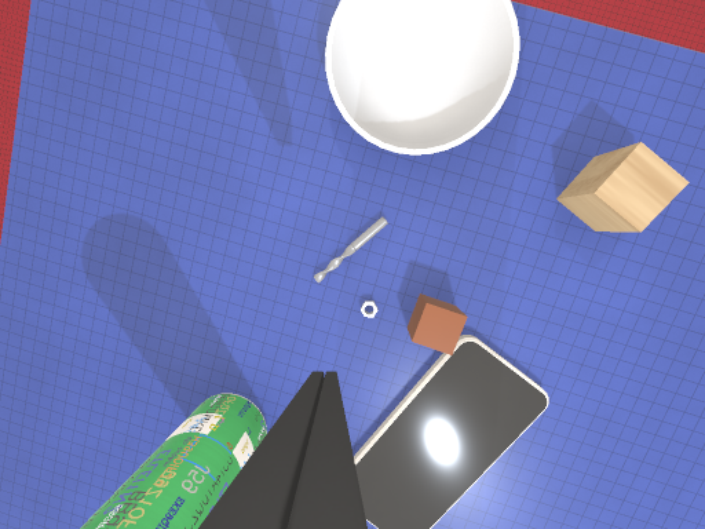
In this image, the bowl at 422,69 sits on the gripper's right.
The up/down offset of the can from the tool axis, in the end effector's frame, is 6.5 cm down.
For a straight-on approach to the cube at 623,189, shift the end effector 14.1 cm to the right and 7.0 cm up.
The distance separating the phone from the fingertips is 14.4 cm.
